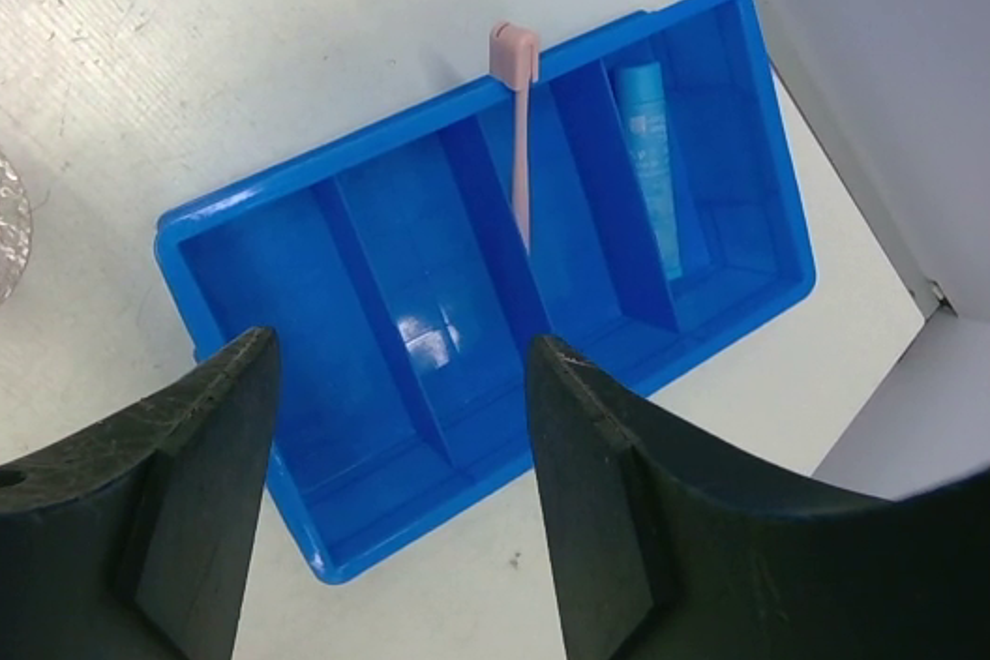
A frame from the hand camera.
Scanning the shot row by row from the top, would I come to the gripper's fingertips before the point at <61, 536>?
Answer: Yes.
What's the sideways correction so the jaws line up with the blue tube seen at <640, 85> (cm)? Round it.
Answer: 14 cm to the right to line up with the blue tube seen at <640, 85>.
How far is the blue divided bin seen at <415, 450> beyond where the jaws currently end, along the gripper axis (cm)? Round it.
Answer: The blue divided bin seen at <415, 450>: 11 cm.
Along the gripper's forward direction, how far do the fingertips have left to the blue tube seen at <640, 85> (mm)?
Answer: The blue tube seen at <640, 85>: 289 mm.
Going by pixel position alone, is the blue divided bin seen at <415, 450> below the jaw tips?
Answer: Yes.
